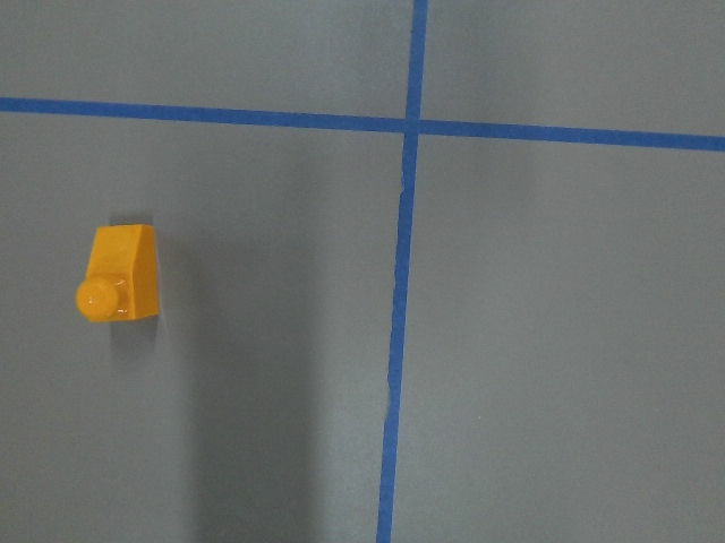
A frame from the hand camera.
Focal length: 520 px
What distance separates the spot at [694, 421] from the camera? Tell me briefly.
Answer:
The spot at [694, 421] lies at roughly 36.5 centimetres from the camera.
Tell me the distance from the viewpoint to the spot at [279, 35]. Tell me briefly.
Answer:
The camera is separated from the spot at [279, 35] by 36.5 centimetres.
What's the range from the camera to the spot at [32, 223]? Tell me briefly.
Answer:
The spot at [32, 223] lies at roughly 37.2 centimetres from the camera.
Checking: how far is the spot at [675, 444] from the spot at [32, 223]? Tell me briefly.
Answer:
The distance separating the spot at [675, 444] and the spot at [32, 223] is roughly 48.0 centimetres.
depth from camera for the spot at [675, 444]
Tell me briefly.
Answer:
The spot at [675, 444] has a depth from the camera of 36.5 centimetres.
I want to know how far the spot at [88, 86] is from the camera. Tell me briefly.
Answer:
In this image, the depth of the spot at [88, 86] is roughly 36.9 centimetres.
Checking: how far is the spot at [279, 35] from the spot at [468, 121]? Tell me briefly.
Answer:
The spot at [279, 35] and the spot at [468, 121] are 14.5 centimetres apart.
what is distance of the spot at [580, 46] to the camera
Tell me briefly.
Answer:
The spot at [580, 46] has a depth from the camera of 36.0 centimetres.
